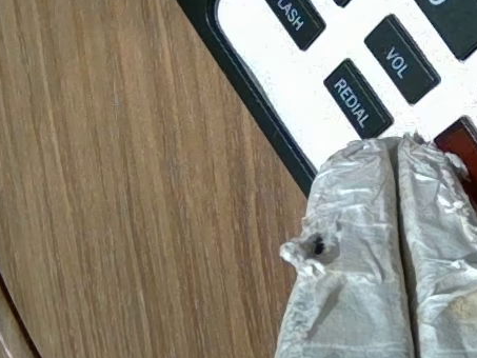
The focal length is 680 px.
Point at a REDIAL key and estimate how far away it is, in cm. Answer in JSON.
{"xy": [356, 100], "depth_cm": 12.6}
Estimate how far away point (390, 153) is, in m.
0.121
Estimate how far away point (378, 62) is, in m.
0.122
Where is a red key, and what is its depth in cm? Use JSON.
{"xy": [474, 159], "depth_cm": 11.5}
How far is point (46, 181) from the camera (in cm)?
23.3
